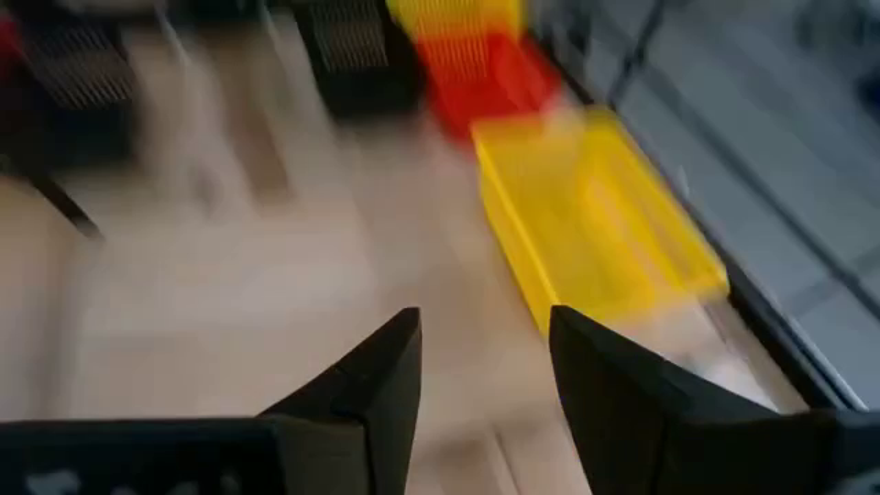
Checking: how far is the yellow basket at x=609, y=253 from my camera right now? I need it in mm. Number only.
353
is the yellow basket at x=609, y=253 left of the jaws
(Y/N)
N
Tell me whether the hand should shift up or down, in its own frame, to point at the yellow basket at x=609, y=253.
down
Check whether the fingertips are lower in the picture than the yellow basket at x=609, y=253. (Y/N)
Y
